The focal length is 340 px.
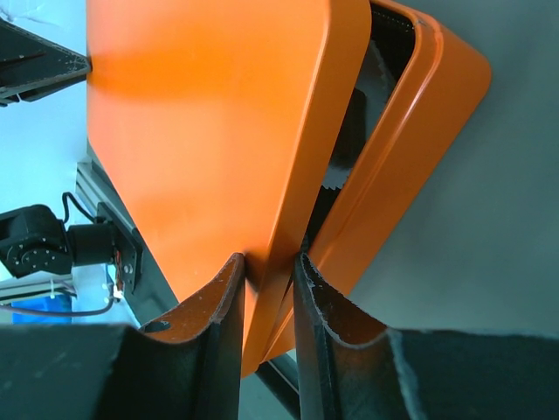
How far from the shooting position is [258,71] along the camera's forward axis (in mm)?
117

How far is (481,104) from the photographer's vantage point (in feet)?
0.494

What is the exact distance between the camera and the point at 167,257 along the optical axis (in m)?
0.218

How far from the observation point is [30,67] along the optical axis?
0.300 m

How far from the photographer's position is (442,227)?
0.167 metres

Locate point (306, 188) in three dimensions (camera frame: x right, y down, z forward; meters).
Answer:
(0.009, -0.008, 0.117)

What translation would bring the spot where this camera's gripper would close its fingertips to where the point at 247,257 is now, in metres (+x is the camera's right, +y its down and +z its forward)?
(-0.009, -0.002, -0.011)

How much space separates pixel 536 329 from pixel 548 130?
0.264 feet

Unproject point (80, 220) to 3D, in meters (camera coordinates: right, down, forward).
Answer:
(-0.358, 0.014, 0.613)

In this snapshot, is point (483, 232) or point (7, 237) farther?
point (7, 237)

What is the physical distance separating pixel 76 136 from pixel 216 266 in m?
0.717

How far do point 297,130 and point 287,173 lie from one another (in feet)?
0.046

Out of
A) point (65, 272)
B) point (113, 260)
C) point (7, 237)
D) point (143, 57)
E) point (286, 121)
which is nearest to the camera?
point (286, 121)

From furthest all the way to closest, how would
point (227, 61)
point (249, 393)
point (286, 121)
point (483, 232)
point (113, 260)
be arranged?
point (113, 260)
point (483, 232)
point (227, 61)
point (286, 121)
point (249, 393)

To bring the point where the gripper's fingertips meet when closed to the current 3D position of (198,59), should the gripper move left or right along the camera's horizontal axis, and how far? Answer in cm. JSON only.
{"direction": "left", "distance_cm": 3.2}

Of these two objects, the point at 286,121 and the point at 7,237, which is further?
the point at 7,237

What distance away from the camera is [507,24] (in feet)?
0.465

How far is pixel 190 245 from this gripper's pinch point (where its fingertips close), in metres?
0.056

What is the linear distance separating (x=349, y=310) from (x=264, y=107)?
0.073 metres

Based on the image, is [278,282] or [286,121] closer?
[286,121]

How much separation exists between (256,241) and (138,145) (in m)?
0.152

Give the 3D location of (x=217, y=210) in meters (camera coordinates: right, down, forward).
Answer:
(-0.028, -0.001, 0.154)

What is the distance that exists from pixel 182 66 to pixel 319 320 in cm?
14.2

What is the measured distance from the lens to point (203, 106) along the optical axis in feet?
0.505

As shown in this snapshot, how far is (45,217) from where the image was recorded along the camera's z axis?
1.521 feet

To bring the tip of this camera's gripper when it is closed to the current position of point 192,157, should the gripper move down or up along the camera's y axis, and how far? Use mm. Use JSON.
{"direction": "up", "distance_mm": 47}

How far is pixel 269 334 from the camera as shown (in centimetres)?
16.4
